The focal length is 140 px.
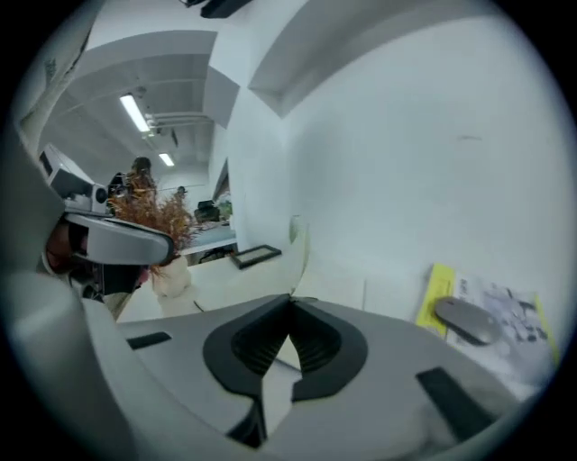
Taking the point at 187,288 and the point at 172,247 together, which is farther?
the point at 187,288

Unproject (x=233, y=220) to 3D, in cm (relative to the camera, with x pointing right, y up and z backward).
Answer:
(-43.7, 6.7, -102.5)

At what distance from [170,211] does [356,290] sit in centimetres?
41.7

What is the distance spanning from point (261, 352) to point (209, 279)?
340 mm

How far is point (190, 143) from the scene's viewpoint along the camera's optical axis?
300.9 cm

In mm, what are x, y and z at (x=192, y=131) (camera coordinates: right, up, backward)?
(-2398, 2422, -2542)

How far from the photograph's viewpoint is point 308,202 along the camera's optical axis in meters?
0.484

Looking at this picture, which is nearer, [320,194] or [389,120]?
[389,120]

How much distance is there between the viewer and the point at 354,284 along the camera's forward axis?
10.84 inches

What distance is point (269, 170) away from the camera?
527mm

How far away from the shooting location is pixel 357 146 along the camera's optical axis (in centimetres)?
28.5

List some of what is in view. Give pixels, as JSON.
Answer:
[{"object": "thin page", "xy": [302, 248]}, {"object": "yellow-edged printed sheet", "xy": [500, 311]}]

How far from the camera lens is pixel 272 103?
0.483 meters

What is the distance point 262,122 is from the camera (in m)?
0.482

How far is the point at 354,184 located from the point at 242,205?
0.441m

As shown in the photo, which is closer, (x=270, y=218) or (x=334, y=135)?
(x=334, y=135)

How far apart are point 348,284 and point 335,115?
0.447 metres

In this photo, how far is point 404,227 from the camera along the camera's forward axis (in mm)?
236
